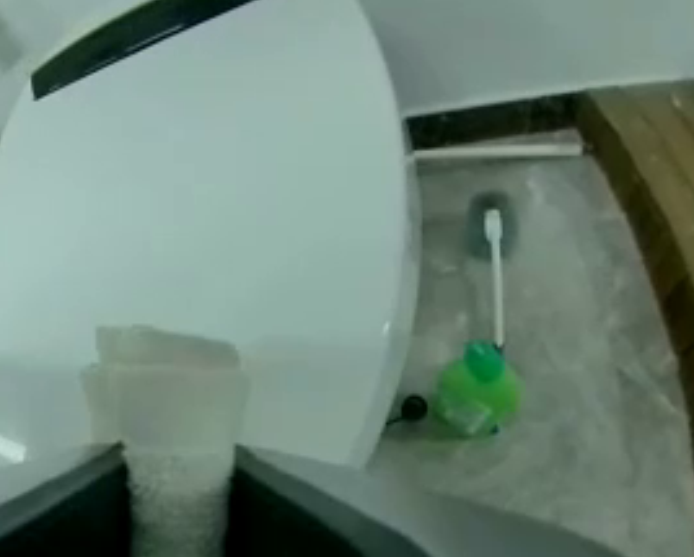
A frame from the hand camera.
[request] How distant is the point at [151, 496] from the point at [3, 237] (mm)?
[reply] 300 mm
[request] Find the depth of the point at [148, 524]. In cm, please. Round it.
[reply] 8 cm
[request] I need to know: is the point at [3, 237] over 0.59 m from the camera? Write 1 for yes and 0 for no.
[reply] 0
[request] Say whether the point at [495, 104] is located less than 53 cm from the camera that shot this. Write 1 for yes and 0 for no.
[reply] 0
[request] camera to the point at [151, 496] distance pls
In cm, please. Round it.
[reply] 8 cm
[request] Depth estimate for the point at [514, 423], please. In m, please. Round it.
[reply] 0.56 m
